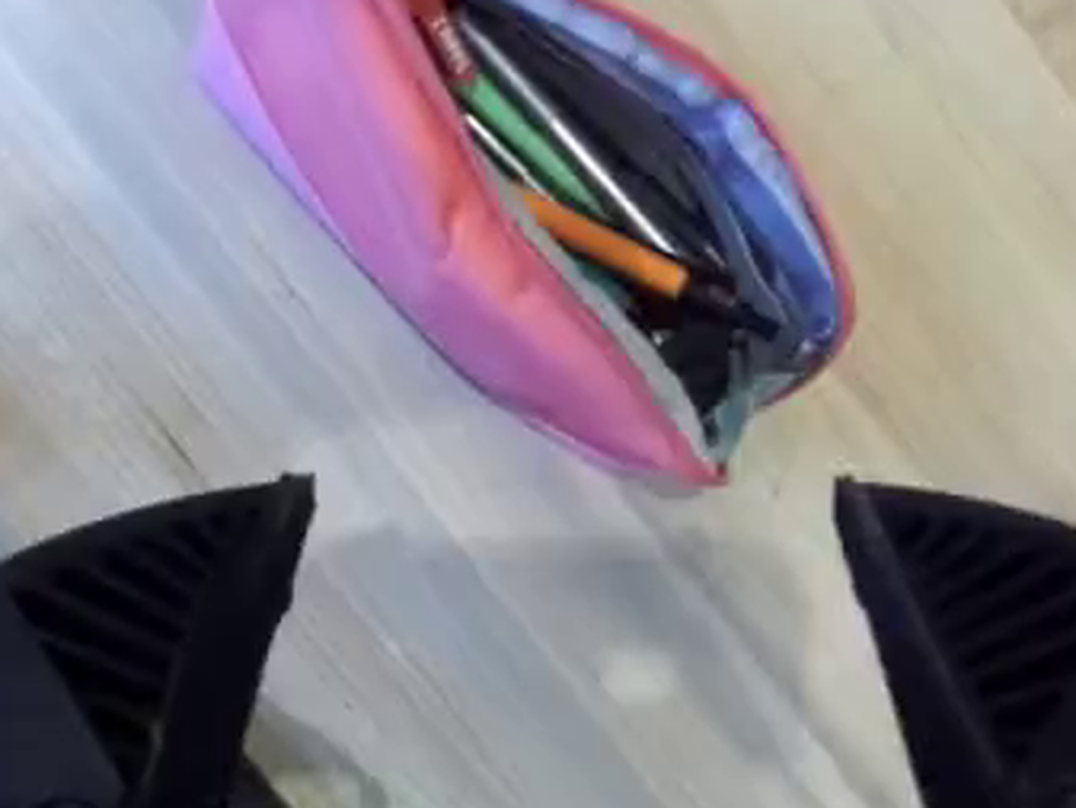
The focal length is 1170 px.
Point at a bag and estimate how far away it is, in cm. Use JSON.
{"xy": [333, 49], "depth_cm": 32.3}
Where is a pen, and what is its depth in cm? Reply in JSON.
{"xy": [595, 241], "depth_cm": 36.6}
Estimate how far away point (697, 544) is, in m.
0.414
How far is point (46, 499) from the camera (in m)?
0.384
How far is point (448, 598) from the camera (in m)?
0.401
